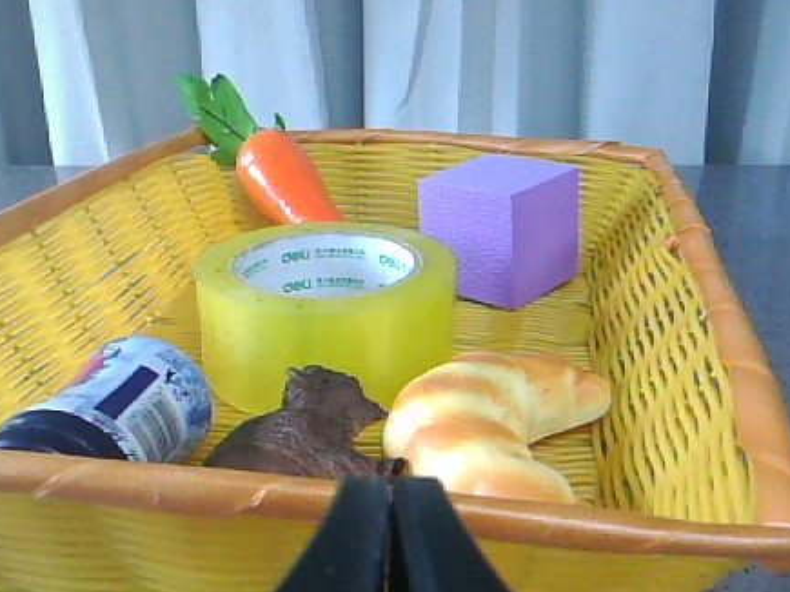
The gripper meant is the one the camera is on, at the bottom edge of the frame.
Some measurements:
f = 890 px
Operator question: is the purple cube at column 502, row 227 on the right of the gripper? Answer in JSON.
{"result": true}
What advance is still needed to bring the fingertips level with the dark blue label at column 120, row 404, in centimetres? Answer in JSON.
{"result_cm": 15.4}
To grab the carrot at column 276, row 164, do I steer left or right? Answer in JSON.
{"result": "left"}
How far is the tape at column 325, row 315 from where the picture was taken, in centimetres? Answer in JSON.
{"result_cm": 32.6}
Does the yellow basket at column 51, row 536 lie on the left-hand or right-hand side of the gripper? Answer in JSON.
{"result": "left"}
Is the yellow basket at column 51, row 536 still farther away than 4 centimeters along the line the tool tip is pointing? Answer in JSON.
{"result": true}
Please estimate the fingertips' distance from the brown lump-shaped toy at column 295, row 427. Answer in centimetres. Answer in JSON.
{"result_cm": 17.5}
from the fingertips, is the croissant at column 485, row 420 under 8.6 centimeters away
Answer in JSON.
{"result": false}
